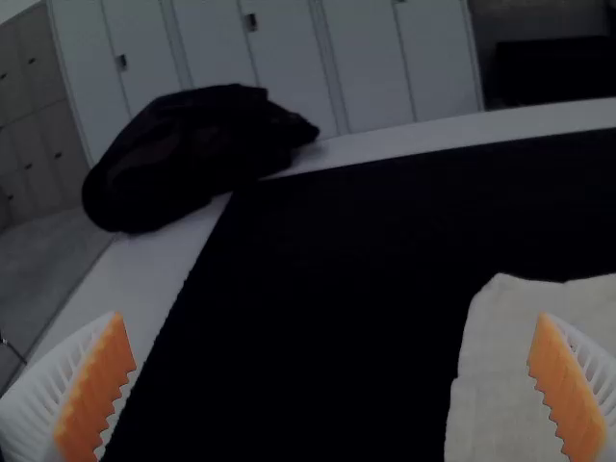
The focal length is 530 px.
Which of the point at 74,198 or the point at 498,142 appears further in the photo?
the point at 74,198

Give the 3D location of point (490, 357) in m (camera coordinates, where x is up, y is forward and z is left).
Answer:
(-0.092, 0.394, -0.122)

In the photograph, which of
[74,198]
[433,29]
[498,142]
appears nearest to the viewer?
[498,142]

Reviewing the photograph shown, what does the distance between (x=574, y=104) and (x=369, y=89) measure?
8.486 feet

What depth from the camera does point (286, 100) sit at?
358.0cm

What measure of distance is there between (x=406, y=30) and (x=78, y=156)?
2.67 m

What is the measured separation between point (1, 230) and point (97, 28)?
7.015 feet

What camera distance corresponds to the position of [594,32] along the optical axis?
3682 millimetres

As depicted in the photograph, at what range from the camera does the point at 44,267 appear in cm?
293.8

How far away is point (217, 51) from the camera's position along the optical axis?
11.197 ft

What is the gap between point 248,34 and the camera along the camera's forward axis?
10.993 feet

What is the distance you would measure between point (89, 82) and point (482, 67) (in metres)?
3.11

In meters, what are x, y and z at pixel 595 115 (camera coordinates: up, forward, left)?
(0.262, 0.964, -0.546)

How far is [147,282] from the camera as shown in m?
0.67

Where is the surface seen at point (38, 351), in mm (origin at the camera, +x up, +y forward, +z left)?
(-140, 553, 375)

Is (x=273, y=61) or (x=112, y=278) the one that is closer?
(x=112, y=278)

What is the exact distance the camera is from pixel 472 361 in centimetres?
39.6

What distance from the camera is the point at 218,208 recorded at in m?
0.89

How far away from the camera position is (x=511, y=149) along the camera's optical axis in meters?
0.81

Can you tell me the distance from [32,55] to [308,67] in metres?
2.28

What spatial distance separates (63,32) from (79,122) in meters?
0.78

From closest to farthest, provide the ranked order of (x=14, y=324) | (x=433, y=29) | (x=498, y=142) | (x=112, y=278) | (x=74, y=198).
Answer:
(x=112, y=278)
(x=498, y=142)
(x=14, y=324)
(x=433, y=29)
(x=74, y=198)

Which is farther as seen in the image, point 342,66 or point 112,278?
point 342,66
